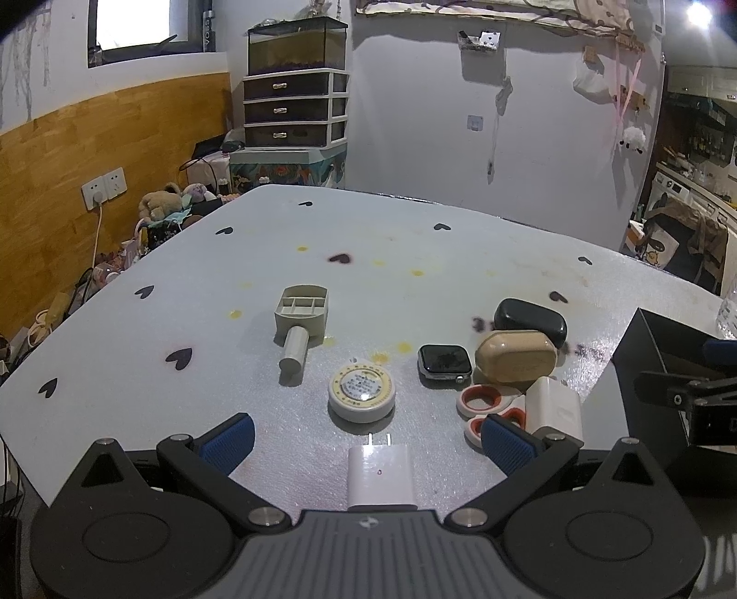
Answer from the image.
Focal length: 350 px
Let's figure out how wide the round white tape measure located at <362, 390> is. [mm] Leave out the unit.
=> 49
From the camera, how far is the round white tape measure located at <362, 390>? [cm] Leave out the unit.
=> 25.7
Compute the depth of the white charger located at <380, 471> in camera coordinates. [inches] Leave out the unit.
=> 7.8
